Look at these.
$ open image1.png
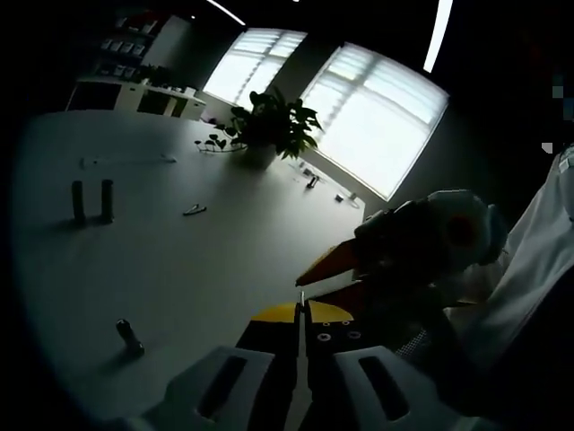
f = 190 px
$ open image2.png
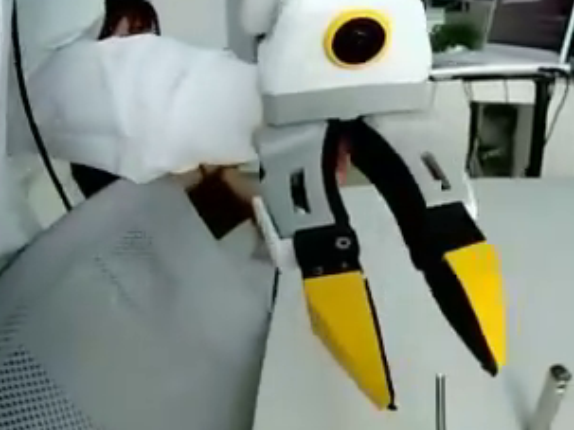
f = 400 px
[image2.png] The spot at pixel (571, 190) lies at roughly 19 inches from the camera.
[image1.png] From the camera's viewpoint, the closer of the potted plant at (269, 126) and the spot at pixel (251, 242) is the spot at pixel (251, 242).
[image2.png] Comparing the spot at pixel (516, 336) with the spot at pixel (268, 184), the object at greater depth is the spot at pixel (516, 336).
